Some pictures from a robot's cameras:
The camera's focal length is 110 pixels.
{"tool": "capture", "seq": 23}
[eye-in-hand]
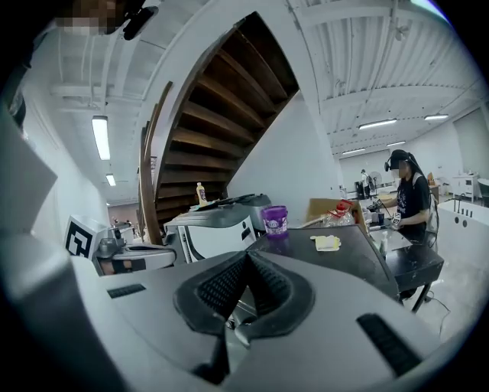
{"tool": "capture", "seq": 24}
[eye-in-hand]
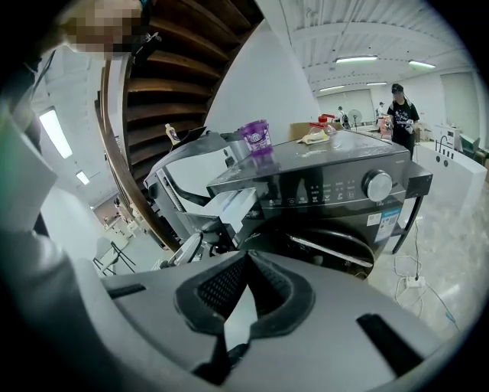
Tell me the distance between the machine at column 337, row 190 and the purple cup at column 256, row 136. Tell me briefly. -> Just about 1.7 feet.
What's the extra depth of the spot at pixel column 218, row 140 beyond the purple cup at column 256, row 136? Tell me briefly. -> Just about 0.5 feet.
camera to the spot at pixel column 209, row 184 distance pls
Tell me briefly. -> Looks like 1.3 feet.
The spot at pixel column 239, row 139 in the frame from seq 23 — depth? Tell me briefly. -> 5.2 feet.
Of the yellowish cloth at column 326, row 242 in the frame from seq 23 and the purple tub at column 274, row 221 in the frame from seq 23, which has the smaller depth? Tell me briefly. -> The yellowish cloth is nearer the lens.
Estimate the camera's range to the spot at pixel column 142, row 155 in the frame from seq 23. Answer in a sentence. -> The spot at pixel column 142, row 155 in the frame from seq 23 sits about 4.0 feet away.
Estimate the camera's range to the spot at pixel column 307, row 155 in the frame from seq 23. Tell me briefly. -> Looks like 4.7 feet.
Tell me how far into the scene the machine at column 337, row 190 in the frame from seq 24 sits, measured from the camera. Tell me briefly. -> I'd say 0.7 feet.
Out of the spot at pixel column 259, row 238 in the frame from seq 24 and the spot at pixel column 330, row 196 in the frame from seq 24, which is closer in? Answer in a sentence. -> The spot at pixel column 330, row 196 in the frame from seq 24 is nearer the lens.
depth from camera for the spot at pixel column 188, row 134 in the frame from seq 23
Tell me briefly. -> About 3.5 feet from the camera.
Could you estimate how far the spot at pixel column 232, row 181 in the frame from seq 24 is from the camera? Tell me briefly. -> That's 1.1 feet.
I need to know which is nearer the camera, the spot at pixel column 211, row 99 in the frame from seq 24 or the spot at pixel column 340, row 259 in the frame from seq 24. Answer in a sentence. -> That would be the spot at pixel column 340, row 259 in the frame from seq 24.
